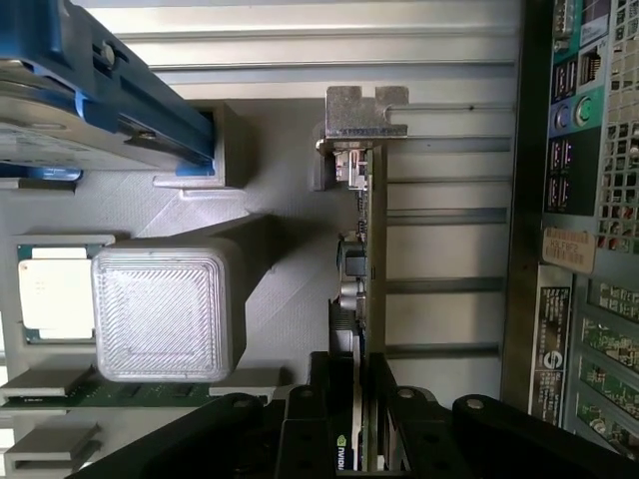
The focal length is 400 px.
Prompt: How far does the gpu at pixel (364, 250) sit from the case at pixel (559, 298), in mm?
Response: 121 mm

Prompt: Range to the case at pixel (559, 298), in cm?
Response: 20.5 cm

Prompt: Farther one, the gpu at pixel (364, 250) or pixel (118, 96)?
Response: the gpu at pixel (364, 250)

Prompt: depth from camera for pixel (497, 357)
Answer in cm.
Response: 22.9 cm

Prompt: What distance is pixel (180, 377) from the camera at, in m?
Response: 0.080 m

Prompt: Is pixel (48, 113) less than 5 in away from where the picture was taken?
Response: yes

